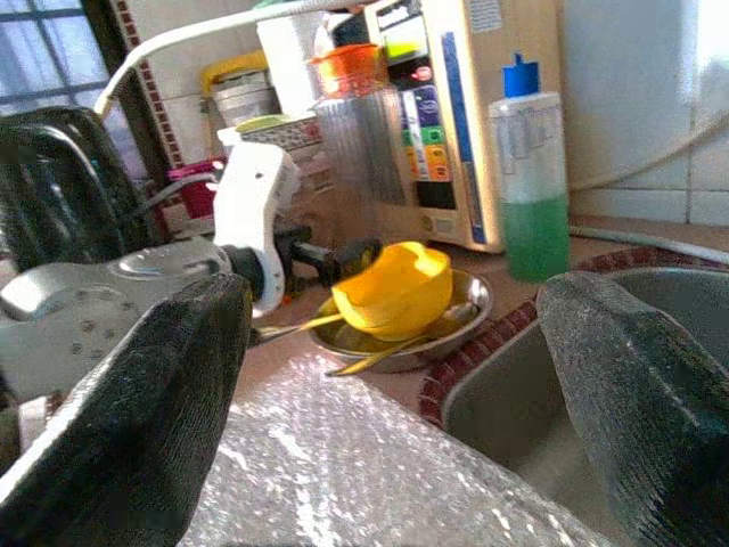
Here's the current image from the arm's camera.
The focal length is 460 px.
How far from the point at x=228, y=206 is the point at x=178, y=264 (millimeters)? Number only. 59
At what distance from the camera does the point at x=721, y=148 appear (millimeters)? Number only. 436
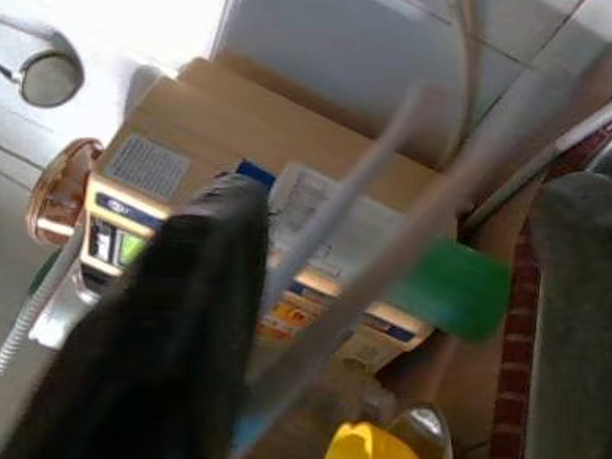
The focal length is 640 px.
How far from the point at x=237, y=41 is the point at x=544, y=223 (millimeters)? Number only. 493
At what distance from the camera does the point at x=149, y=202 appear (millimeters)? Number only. 447
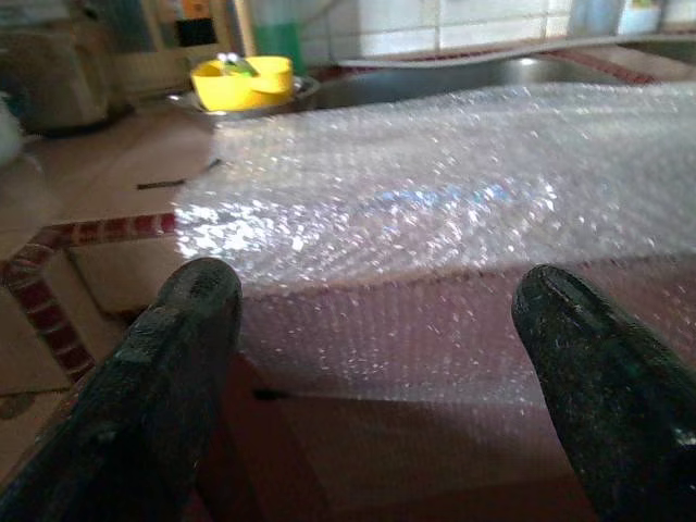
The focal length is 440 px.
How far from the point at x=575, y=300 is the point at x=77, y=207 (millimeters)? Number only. 380
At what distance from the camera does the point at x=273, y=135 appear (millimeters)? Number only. 393
